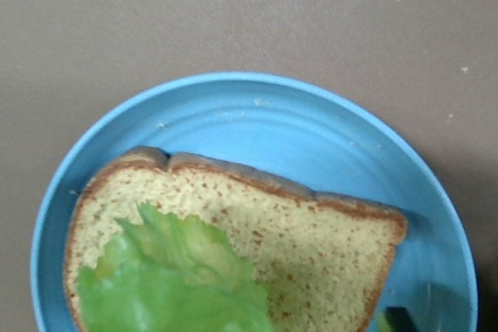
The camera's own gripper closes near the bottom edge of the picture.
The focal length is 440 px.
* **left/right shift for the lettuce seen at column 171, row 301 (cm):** left 2.2
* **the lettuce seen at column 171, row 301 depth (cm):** 11.7
